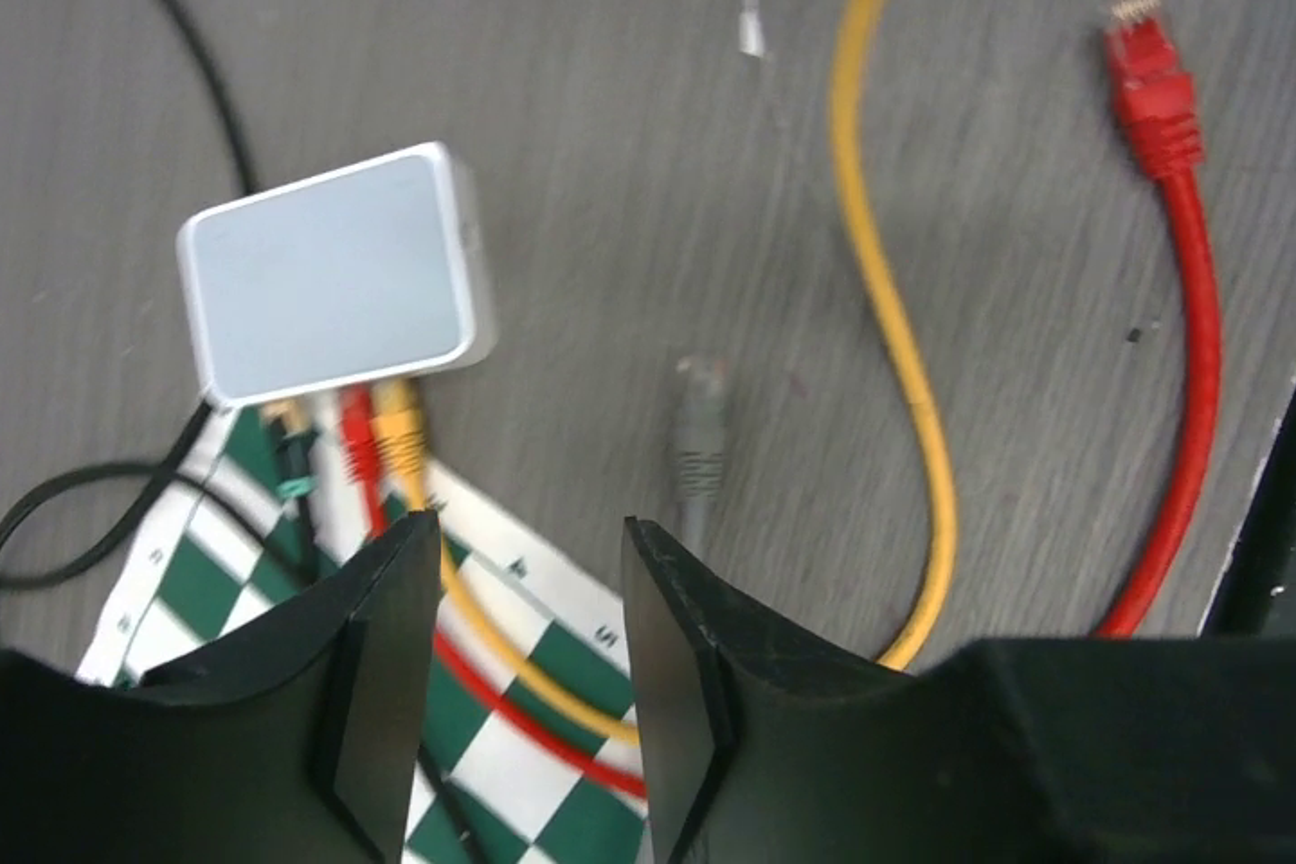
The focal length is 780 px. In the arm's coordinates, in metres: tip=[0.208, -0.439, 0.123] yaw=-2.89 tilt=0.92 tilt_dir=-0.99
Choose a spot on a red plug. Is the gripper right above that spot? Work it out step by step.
Red plug: pixel (1154, 81)
Spot straight below the gripper: (660, 485)
Offset right in the picture: about 0.123 m
Offset up in the picture: about 0.101 m
Picture right, in the arm's axes = (cos(yaw), sin(yaw)) = (cos(-2.89), sin(-2.89)) = (-0.969, -0.249)
Picture up, in the arm's axes = (-sin(yaw), cos(yaw)) = (0.249, -0.969)
Move = offset right * picture right + offset up * picture up = 0.123 * (-0.969, -0.249) + 0.101 * (0.249, -0.969) = (-0.094, -0.128) m
New position = tip + move = (0.208, -0.439) + (-0.094, -0.128) = (0.114, -0.567) m
Distance to move = sqrt((-0.094)^2 + (-0.128)^2) = 0.159 m
Lined up (within 0.02 m)? 0.159 >= 0.02, so no
